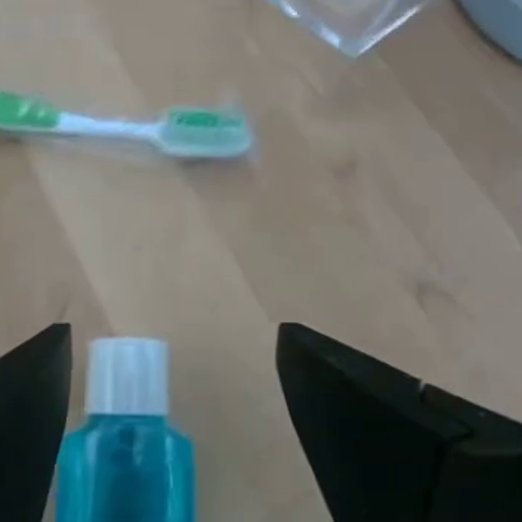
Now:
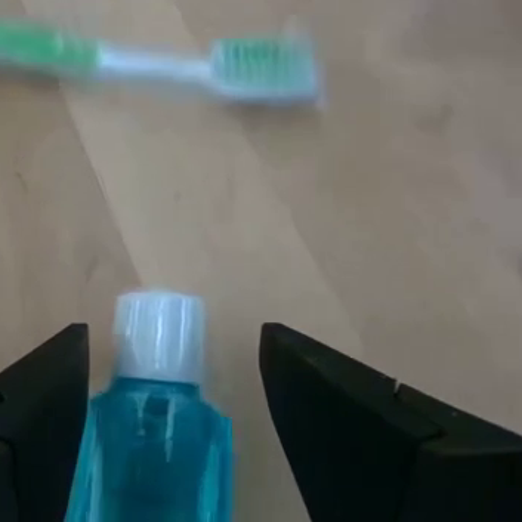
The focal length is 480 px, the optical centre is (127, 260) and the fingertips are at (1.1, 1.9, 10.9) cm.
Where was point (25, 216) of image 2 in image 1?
out of view
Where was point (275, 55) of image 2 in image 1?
[214, 123]
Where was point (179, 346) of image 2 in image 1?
[146, 384]
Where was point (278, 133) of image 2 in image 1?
[218, 183]
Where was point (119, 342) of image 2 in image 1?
[93, 383]
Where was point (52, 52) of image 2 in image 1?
[17, 116]
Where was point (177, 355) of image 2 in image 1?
[145, 392]
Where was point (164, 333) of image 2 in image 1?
[133, 374]
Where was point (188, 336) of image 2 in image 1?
[154, 375]
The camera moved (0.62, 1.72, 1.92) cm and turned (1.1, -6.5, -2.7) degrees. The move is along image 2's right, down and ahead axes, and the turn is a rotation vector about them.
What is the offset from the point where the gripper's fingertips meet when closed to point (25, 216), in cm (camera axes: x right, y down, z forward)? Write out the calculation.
In image 1: out of view, so can't triangulate
Estimated depth ~ 13.6 cm
Right of the camera = (x - centre x) * depth / focal length = (25 - 127) * 13.6 / 480 = -2.9 cm
Down from the camera = (y - centre y) * depth / focal length = (216 - 260) * 13.6 / 480 = -1.2 cm
Offset = (right, down, depth) - fingertips = (-2.9, -1.2, 13.6) - (1.1, 1.9, 10.9) = (-4.0, -3.1, 2.7) cm
Is that point where the fingertips would close? no
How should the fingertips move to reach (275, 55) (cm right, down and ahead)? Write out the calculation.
In image 1: (214, 123)
Lens distortion: small
With the camera's turn undone = (214, 123) rotated by (-1.1, 6.5, 2.7) degrees = (277, 135)
Parallax in y = 135 - 55 = 80 px
Pixels from centre = 135 - 260 = -125 px
Depth = (focal length * move down - pixels from centre * move ahead) / parallax = (480 * 1.72 - (-125) * 1.92) / 80 = (825.6 - (-240)) / 80 = 1065.6 / 80 = 13.3 cm
Right of the camera = (x - centre x) * depth / focal length = (275 - 127) * 13.3 / 480 = 4.1 cm
Down from the camera = (y - centre y) * depth / focal length = (55 - 260) * 13.3 / 480 = -5.7 cm
Offset = (right, down, depth) - fingertips = (4.1, -5.7, 13.3) - (1.1, 1.9, 10.9) = (3.0, -7.6, 2.4) cm
Is that point where the fingertips would close? no
